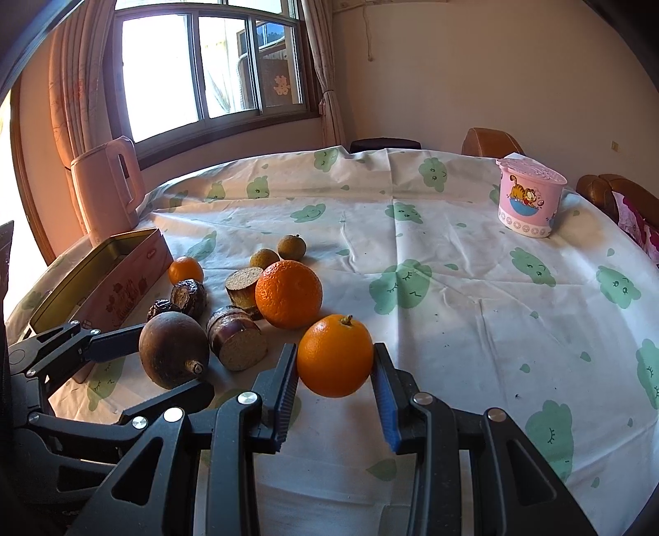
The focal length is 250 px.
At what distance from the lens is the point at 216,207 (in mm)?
384

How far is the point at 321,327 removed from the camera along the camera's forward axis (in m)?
0.109

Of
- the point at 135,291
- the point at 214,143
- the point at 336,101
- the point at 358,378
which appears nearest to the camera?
the point at 358,378

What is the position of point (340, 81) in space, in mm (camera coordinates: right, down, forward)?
(77, -1953, 1857)

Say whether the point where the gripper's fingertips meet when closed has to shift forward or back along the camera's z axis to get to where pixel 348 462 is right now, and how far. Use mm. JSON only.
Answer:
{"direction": "back", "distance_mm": 31}

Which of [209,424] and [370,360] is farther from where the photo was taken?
[370,360]

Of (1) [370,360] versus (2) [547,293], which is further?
(2) [547,293]

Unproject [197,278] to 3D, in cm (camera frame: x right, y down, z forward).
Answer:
(-12.5, -0.5, 21.0)

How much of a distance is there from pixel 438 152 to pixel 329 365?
399 millimetres

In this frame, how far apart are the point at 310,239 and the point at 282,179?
0.587 ft

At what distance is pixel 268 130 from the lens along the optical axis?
156.8 cm

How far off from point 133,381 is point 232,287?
113 millimetres

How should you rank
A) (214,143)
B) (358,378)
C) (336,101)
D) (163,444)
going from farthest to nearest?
(336,101) → (214,143) → (358,378) → (163,444)

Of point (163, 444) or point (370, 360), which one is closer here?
point (163, 444)

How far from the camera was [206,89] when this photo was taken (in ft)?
3.485

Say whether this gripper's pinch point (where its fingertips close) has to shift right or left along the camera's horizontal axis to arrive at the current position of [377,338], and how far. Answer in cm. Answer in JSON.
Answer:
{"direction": "right", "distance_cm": 2.8}

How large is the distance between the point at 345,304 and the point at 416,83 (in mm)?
2457

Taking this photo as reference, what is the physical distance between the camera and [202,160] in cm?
120.6

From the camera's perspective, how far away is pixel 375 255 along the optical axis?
0.231m

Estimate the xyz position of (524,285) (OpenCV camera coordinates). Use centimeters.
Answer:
(17.5, 0.1, 18.2)

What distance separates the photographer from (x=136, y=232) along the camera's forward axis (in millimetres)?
261

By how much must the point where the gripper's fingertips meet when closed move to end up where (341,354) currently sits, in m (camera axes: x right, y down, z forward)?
(0.002, -0.008, -0.029)

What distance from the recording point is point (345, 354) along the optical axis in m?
0.100

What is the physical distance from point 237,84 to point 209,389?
198.1 cm

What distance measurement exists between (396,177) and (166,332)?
0.351 m

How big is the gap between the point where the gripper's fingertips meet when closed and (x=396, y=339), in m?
0.046

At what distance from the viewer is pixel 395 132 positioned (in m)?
2.053
